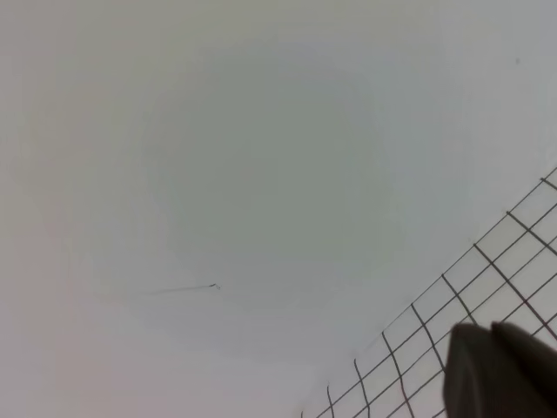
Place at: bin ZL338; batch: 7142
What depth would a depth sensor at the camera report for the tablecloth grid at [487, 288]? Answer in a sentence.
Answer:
The camera sees the tablecloth grid at [487, 288] at a depth of 49.9 centimetres.
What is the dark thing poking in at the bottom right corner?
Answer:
It looks like the dark, blurry tips of the gripper that goes with the camera.
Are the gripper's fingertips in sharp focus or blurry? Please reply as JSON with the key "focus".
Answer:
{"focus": "blurry"}
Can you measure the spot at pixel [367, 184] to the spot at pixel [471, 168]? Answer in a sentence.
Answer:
The 3D distance between the spot at pixel [367, 184] and the spot at pixel [471, 168] comes to 10.5 centimetres.
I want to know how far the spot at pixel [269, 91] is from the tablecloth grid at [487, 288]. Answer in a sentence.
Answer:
A string stretched from the spot at pixel [269, 91] to the tablecloth grid at [487, 288] would measure 27.8 centimetres.
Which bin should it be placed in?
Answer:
Bin ZL338
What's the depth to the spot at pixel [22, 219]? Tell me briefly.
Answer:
The depth of the spot at pixel [22, 219] is 55.3 centimetres.
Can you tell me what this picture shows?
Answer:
A close view of a pale surface, mostly plain with a soft grey-green shade in the middle, with thin dark crossing lines on the right and a dark gripper at the lower corner.
